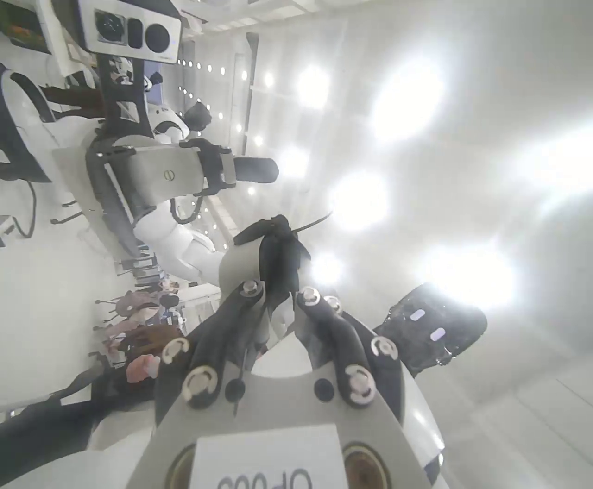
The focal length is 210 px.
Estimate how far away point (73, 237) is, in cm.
263.6
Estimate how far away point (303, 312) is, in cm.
9.0
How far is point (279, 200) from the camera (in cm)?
584.8
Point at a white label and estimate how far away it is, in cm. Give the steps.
Location: (270, 455)
Opposite edges: (193, 456), (342, 456)
Span in pixels = 342 - 193 = 149 px
True span ≈ 3.3 cm
Distance from the camera = focal length × true span / span in pixels = 210 × 3.3 / 149 = 4.7 cm
